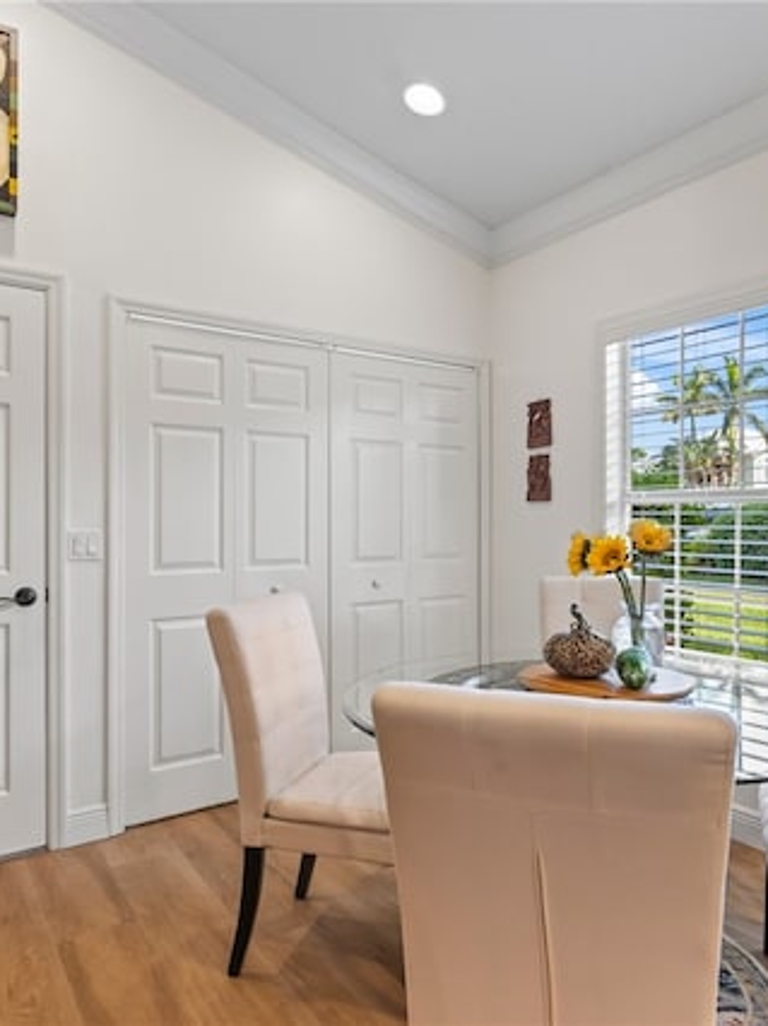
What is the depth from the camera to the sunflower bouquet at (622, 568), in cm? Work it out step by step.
Edges: (636, 519), (636, 645)
Actual size across the line of sight ≈ 34.0 cm
Apparent size = 645 - 519 = 126 px
Focal length ≈ 740 px
Depth = focal length × actual size / apparent size = 740 × 34.0 / 126 = 199.7 cm
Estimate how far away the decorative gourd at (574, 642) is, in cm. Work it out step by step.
Edges: (575, 603), (598, 679)
Actual size across the line of sight ≈ 21.8 cm
Apparent size = √((598 - 575)² + (679 - 603)²) = 79 px
Depth = focal length × actual size / apparent size = 740 × 21.8 / 79 = 204.2 cm
